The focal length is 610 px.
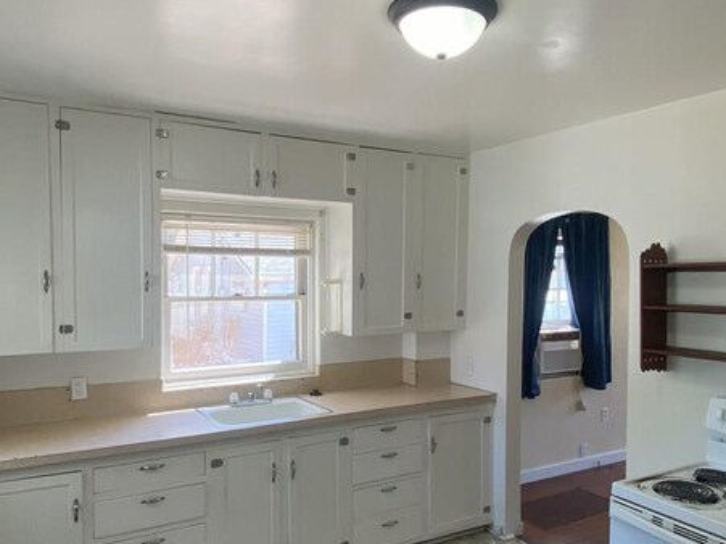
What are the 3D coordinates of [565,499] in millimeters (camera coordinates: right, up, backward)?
(1450, -1629, -4224)

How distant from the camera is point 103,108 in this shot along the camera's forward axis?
290cm

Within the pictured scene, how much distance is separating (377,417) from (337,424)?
0.26 m

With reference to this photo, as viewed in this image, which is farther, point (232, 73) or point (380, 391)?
point (380, 391)

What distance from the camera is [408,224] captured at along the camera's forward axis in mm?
3751

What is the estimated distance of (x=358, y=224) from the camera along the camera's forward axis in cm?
359

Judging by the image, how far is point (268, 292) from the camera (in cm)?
376

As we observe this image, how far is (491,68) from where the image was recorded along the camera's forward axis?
2297 millimetres

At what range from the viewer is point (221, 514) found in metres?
2.89

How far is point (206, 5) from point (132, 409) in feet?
7.28

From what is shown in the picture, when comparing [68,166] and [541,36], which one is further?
[68,166]

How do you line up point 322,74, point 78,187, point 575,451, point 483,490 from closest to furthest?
1. point 322,74
2. point 78,187
3. point 483,490
4. point 575,451

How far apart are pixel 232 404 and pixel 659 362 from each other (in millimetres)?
2222

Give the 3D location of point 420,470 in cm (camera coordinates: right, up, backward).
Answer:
(34, -116, -348)

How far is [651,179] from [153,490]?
268 centimetres

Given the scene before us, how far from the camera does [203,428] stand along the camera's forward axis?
294 cm

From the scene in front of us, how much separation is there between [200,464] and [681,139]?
2641 mm

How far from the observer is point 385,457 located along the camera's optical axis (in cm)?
336

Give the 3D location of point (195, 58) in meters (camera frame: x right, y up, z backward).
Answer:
(-0.61, 0.77, -2.27)

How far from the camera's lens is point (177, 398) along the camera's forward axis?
337 cm

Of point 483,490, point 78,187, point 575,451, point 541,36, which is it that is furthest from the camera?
point 575,451

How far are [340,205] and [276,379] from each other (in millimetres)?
1121

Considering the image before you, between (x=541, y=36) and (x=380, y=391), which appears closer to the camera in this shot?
(x=541, y=36)
